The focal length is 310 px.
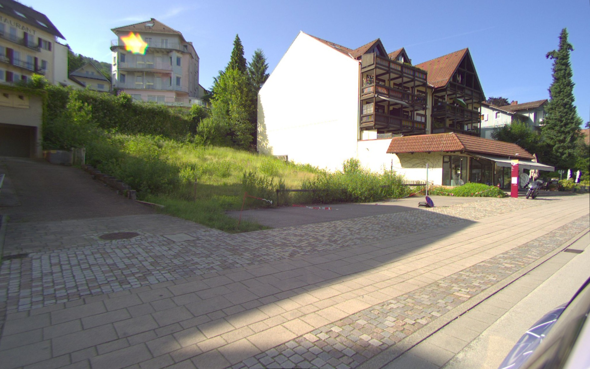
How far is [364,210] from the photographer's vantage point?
12366 mm

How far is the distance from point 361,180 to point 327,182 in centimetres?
231

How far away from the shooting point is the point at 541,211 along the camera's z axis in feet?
44.6

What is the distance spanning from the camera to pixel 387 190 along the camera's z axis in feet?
68.5

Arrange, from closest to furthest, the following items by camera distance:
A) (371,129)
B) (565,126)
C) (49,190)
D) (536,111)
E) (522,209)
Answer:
(49,190)
(522,209)
(371,129)
(565,126)
(536,111)

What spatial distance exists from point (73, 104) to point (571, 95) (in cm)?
6020

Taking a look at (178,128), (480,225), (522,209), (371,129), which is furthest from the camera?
(178,128)

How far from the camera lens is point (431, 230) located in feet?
28.2

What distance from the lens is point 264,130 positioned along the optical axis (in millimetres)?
42550

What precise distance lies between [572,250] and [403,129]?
27.8 meters

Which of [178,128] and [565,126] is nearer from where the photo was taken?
[178,128]

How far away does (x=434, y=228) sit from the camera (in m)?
8.96

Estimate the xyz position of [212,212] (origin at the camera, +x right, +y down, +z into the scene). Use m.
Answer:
(-2.60, 1.01, 10.02)

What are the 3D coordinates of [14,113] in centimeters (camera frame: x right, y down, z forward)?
(-1965, -460, 2170)

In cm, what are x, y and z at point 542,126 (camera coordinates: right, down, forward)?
(4122, -853, 5005)

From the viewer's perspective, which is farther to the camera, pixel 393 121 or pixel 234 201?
pixel 393 121

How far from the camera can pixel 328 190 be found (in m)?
16.4

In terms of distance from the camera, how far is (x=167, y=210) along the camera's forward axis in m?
10.2

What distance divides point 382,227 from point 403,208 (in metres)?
5.11

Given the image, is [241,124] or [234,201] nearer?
[234,201]

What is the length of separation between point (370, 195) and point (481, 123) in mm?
44306

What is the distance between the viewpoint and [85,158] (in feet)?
63.9

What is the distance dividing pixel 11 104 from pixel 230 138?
25242mm
